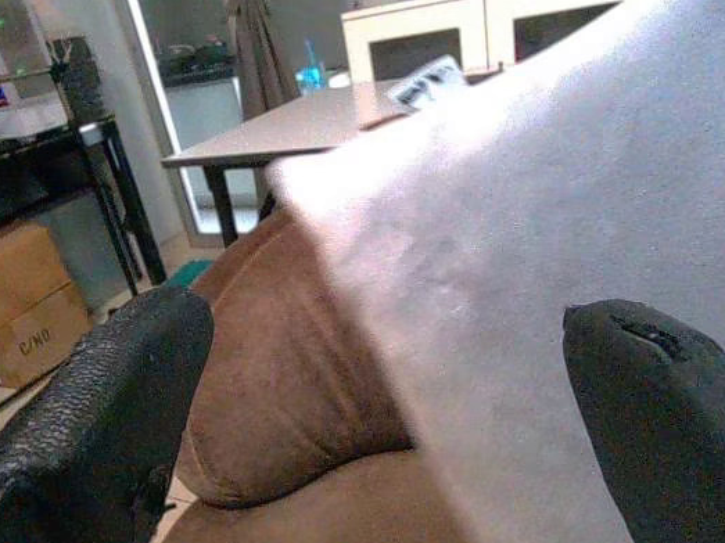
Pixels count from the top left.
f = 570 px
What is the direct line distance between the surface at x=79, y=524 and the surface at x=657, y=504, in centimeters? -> From the surface at x=79, y=524 to the surface at x=657, y=504 it is 7.2 cm.
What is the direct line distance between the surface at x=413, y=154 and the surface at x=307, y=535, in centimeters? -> From the surface at x=413, y=154 to the surface at x=307, y=535 it is 53.6 cm.
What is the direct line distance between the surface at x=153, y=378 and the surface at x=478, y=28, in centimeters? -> From the surface at x=153, y=378 to the surface at x=478, y=28 it is 142.0 cm.
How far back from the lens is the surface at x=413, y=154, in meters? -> The depth of the surface at x=413, y=154 is 0.226 m.
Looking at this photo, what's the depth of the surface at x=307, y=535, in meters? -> The estimated depth of the surface at x=307, y=535 from the camera is 0.629 m.
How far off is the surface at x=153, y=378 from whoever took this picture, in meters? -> In this image, the depth of the surface at x=153, y=378 is roughly 0.073 m.
